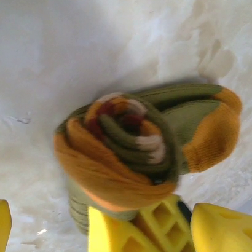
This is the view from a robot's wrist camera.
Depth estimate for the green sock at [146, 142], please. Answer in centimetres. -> Roughly 10.5 cm.
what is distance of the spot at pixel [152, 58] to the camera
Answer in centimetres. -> The camera is 13.0 cm from the spot at pixel [152, 58].
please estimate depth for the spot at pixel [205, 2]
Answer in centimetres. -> 12.5 cm.
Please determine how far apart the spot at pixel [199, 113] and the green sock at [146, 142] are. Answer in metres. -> Approximately 0.061 m.
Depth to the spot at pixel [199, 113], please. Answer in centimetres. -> I'd say 15.2 cm.
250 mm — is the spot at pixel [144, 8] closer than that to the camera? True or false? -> true
